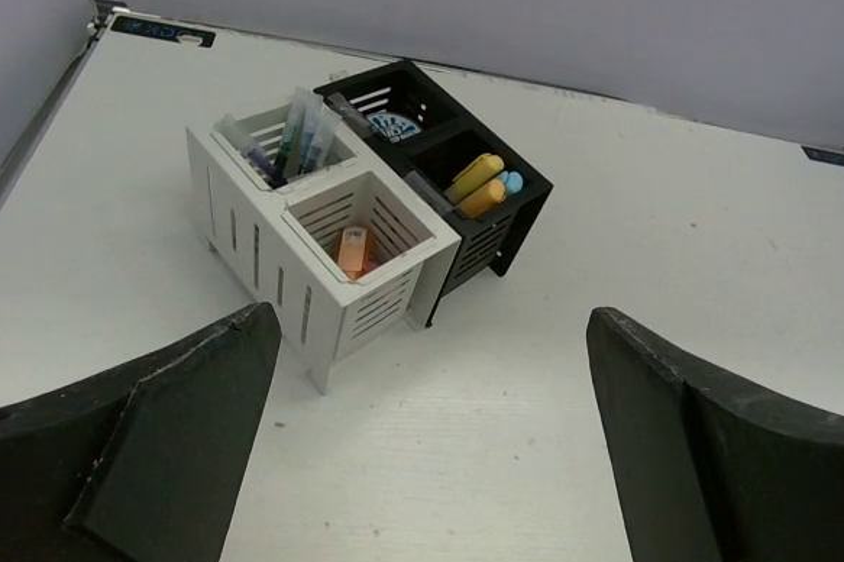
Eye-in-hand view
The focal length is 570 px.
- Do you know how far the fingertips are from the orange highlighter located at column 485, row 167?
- 32.9 cm
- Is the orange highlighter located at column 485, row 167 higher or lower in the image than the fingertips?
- Higher
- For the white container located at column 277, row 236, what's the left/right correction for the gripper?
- Left 11.1 cm
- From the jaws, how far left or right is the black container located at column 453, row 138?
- Right 0.6 cm
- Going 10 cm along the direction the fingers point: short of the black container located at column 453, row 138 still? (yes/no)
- Yes
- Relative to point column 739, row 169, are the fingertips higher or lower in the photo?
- Lower
